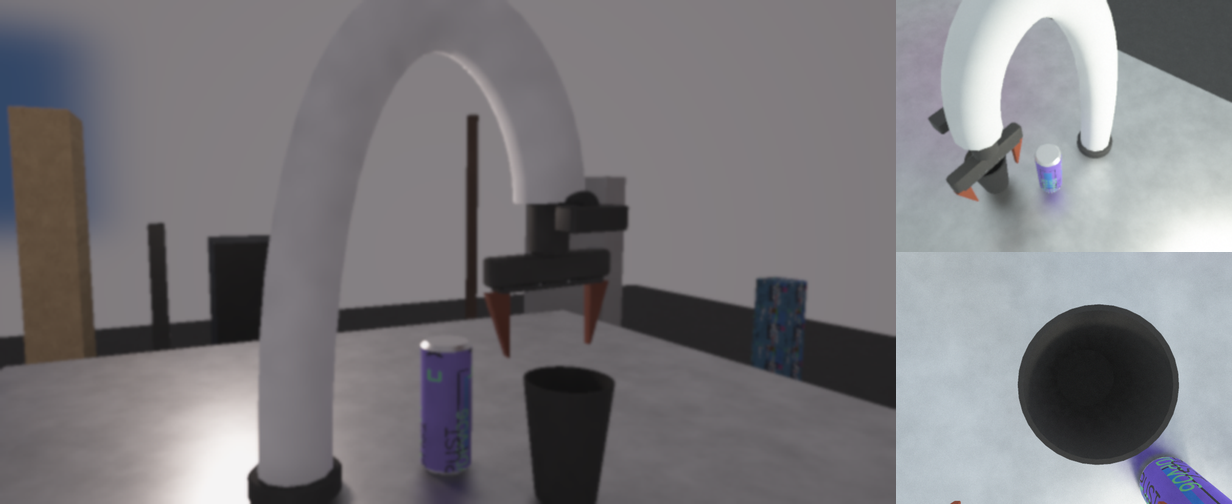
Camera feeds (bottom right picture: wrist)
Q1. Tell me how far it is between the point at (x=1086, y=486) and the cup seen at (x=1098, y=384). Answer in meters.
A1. around 0.10 meters

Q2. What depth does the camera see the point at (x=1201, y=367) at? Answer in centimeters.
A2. around 25 centimeters

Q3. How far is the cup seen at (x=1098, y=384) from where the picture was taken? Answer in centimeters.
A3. around 24 centimeters

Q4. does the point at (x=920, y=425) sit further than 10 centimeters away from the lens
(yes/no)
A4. yes

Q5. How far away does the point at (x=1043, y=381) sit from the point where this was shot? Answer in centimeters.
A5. around 18 centimeters

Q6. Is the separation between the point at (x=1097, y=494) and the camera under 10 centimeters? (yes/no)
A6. no

